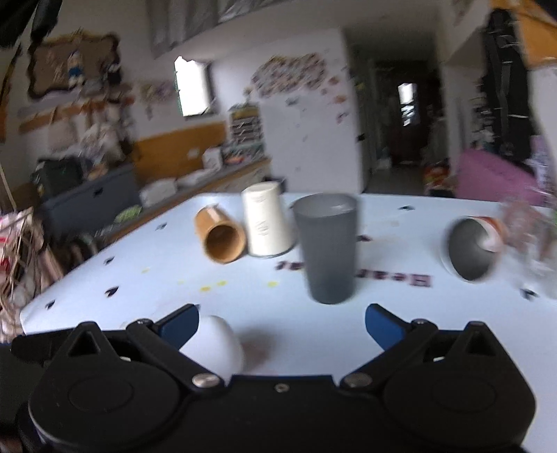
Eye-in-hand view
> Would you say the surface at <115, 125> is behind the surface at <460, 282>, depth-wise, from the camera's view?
yep
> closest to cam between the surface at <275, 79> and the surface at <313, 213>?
The surface at <313, 213> is in front.
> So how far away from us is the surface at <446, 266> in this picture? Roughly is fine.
About 30 centimeters.
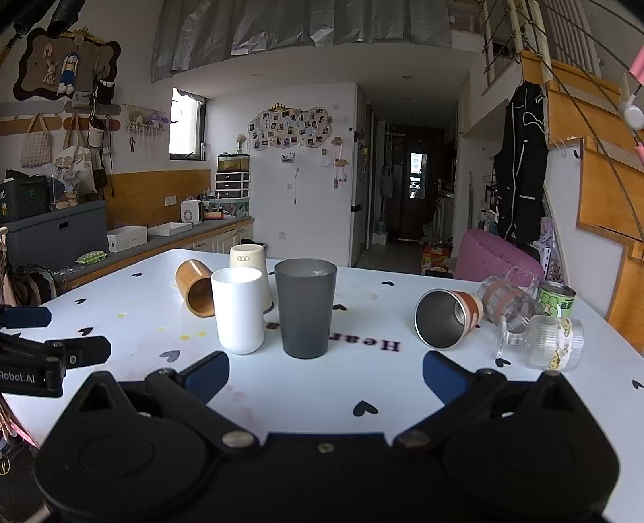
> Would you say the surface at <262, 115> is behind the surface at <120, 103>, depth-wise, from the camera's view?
yep
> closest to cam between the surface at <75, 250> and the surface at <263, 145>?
The surface at <75, 250> is in front.
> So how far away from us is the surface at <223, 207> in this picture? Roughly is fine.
About 284 centimeters.
